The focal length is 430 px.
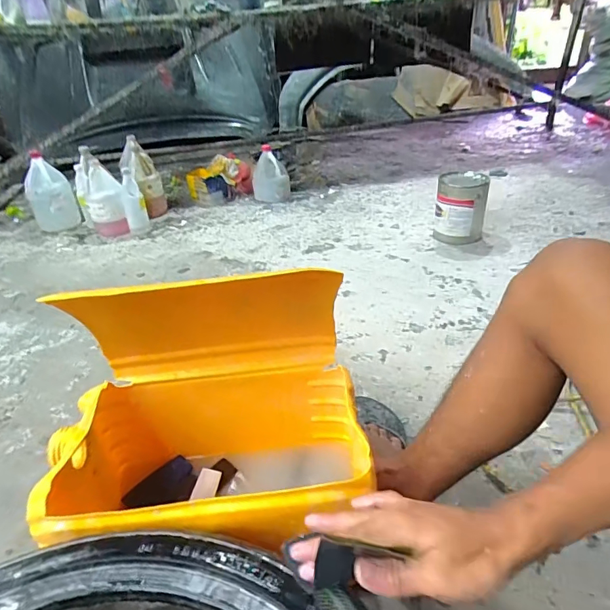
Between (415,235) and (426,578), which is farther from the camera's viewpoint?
(415,235)

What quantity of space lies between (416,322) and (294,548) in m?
0.831

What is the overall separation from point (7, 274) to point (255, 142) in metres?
1.392

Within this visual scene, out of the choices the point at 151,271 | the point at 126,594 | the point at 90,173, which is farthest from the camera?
the point at 90,173

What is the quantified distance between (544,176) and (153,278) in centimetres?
168.3

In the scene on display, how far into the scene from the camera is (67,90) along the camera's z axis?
229.5cm

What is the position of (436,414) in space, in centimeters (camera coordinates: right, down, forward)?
(17.5, 14.5, 57.7)

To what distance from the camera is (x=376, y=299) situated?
121.4 centimetres

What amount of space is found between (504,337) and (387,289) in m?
0.773

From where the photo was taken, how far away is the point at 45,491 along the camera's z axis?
1.595 feet

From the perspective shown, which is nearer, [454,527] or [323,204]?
[454,527]

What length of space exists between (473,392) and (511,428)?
0.057m

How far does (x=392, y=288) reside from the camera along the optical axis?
4.101 ft

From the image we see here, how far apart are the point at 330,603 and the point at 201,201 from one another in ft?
6.058

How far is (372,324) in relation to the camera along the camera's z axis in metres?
1.127

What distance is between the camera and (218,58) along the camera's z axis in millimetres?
2487

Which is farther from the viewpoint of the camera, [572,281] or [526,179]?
[526,179]

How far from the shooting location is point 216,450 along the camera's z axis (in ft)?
2.466

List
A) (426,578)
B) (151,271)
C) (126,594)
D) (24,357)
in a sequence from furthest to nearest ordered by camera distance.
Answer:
(151,271)
(24,357)
(126,594)
(426,578)

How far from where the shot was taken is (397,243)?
1505 millimetres

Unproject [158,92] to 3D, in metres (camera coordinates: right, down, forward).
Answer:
(-0.827, -1.201, 2.454)

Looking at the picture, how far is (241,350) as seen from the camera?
0.650m

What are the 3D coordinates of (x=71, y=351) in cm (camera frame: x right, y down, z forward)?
(-60.4, 11.9, 112.3)
